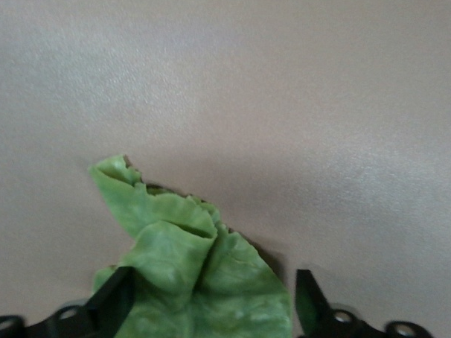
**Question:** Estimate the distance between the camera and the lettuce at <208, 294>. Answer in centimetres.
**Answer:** Approx. 14.8 cm.

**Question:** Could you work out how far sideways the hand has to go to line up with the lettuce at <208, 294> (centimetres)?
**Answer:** Left 0.2 cm.

